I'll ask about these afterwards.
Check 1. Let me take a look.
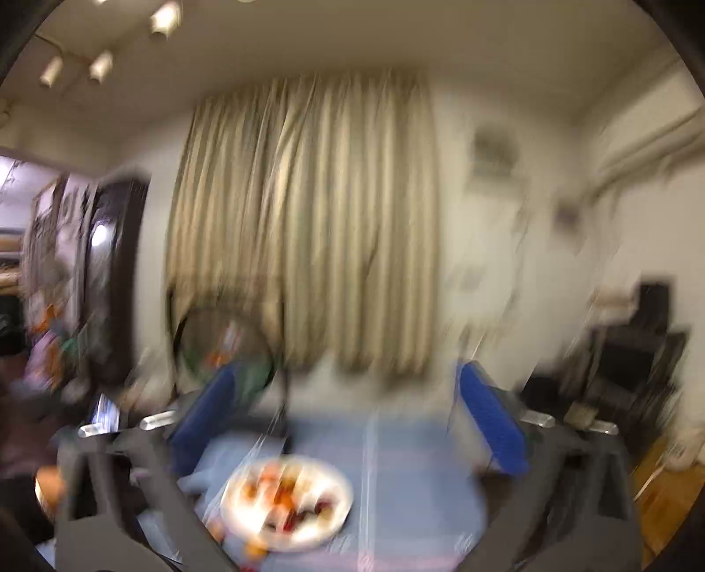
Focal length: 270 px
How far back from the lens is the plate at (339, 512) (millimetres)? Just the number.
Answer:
395
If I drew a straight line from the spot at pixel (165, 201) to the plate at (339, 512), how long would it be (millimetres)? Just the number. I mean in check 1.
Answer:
1839
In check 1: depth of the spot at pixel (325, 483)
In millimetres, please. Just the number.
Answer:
485
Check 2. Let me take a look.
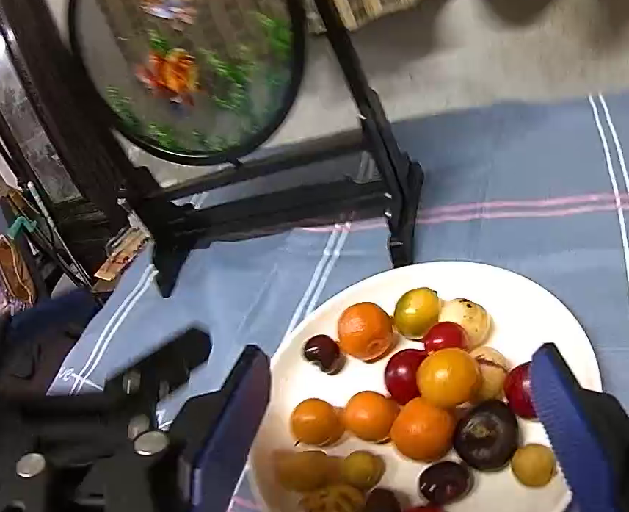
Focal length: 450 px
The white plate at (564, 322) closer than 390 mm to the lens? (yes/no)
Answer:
yes
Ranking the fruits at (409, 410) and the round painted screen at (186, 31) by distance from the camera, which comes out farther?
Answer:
round painted screen
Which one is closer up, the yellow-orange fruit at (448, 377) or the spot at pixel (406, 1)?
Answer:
yellow-orange fruit at (448, 377)
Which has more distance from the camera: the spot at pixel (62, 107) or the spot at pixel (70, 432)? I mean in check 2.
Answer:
spot at pixel (62, 107)
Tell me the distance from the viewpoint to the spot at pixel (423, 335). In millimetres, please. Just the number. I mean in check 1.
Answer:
1114
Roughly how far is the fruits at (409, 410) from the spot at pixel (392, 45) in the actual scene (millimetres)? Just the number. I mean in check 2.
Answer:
958
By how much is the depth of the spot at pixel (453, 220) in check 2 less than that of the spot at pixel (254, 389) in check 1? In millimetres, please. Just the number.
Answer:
212
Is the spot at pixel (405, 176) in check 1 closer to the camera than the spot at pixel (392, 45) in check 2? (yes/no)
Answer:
no
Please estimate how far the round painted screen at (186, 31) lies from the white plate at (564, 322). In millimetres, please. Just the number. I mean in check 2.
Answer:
423
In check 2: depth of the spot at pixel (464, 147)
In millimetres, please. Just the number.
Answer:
507
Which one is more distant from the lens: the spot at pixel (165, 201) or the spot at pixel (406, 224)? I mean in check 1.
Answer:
spot at pixel (165, 201)
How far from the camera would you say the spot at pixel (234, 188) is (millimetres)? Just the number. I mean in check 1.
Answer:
1285
